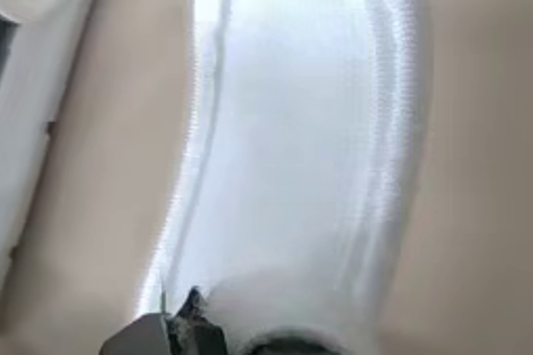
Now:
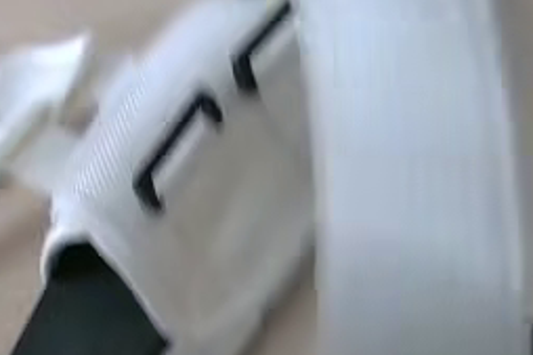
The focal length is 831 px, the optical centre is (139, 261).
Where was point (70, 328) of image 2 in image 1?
out of view
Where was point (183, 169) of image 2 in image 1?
out of view
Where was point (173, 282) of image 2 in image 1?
out of view
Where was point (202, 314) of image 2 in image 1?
out of view
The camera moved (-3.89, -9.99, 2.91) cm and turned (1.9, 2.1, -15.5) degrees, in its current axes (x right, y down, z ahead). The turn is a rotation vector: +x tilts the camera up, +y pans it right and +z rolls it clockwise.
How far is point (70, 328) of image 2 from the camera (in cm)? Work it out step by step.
Same point in image 1: out of view, so can't triangulate
Depth by eye ≈ 26.9 cm
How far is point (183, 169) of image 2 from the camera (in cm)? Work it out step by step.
Same point in image 1: out of view, so can't triangulate
Depth by eye ≈ 22.0 cm
